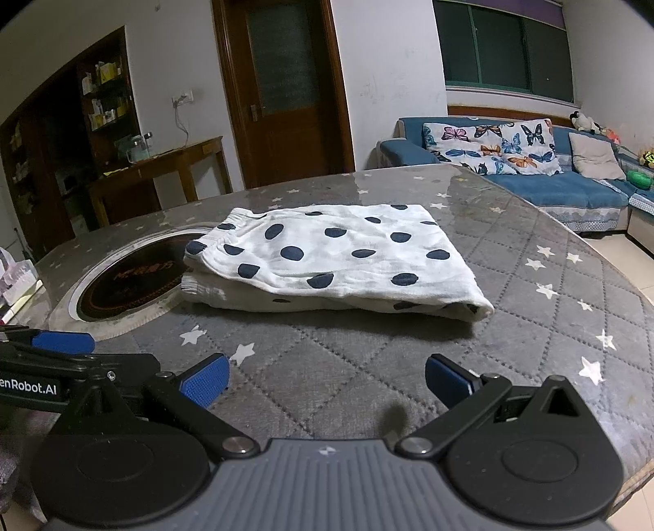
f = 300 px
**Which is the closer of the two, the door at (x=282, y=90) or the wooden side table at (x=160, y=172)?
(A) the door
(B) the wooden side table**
(B) the wooden side table

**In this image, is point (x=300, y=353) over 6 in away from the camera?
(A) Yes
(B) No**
(A) Yes

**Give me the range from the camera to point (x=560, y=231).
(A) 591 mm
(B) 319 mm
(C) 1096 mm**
(B) 319 mm

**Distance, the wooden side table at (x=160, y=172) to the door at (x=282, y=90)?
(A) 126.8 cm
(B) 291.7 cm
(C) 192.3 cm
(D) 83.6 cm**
(A) 126.8 cm

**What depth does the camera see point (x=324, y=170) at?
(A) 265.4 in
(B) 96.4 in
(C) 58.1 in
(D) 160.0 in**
(B) 96.4 in

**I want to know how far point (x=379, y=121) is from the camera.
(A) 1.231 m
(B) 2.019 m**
(B) 2.019 m

